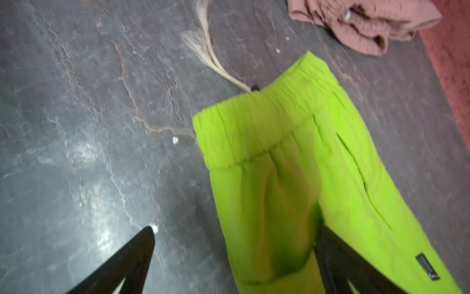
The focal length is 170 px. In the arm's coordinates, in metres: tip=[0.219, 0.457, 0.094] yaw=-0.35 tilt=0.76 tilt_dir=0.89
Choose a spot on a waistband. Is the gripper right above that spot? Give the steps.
Waistband: at (245, 124)
Spot straight below the gripper: (207, 214)
Error right in the image ≈ 0.018 m
Error up in the image ≈ 0.071 m
Image right, in the arm's axes = (cos(yaw), sin(yaw)) = (cos(-0.35), sin(-0.35)) = (0.939, -0.343)
Image up, in the arm's axes = (-sin(yaw), cos(yaw)) = (0.343, 0.939)
Move = error right · image right + error up · image up = 0.018 · (0.939, -0.343) + 0.071 · (0.343, 0.939) = (0.041, 0.060) m
New position = tip + move = (0.219, 0.457) + (0.041, 0.060) = (0.260, 0.517) m
Distance to move = √(0.041² + 0.060²) = 0.073 m
Lined up (within 0.02 m)? 0.073 ≥ 0.02, so no
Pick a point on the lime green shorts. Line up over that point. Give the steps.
Lime green shorts: at (319, 146)
Spot straight below the gripper: (207, 214)
Error right in the image ≈ 0.113 m
Error up in the image ≈ 0.065 m
Image right, in the arm's axes = (cos(yaw), sin(yaw)) = (cos(-0.35), sin(-0.35)) = (0.939, -0.343)
Image up, in the arm's axes = (-sin(yaw), cos(yaw)) = (0.343, 0.939)
Move = error right · image right + error up · image up = 0.113 · (0.939, -0.343) + 0.065 · (0.343, 0.939) = (0.128, 0.022) m
New position = tip + move = (0.219, 0.457) + (0.128, 0.022) = (0.347, 0.479) m
Distance to move = √(0.128² + 0.022²) = 0.130 m
Lined up already (within 0.02 m)? 0.130 ≥ 0.02, so no
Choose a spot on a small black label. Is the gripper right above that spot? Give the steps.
Small black label: at (421, 258)
Spot straight below the gripper: (207, 214)
Error right in the image ≈ 0.275 m
Error up in the image ≈ -0.060 m
Image right, in the arm's axes = (cos(yaw), sin(yaw)) = (cos(-0.35), sin(-0.35)) = (0.939, -0.343)
Image up, in the arm's axes = (-sin(yaw), cos(yaw)) = (0.343, 0.939)
Move = error right · image right + error up · image up = 0.275 · (0.939, -0.343) + (-0.060) · (0.343, 0.939) = (0.238, -0.151) m
New position = tip + move = (0.219, 0.457) + (0.238, -0.151) = (0.457, 0.306) m
Distance to move = √(0.238² + (-0.151)²) = 0.282 m
Lined up (within 0.02 m)? 0.282 ≥ 0.02, so no
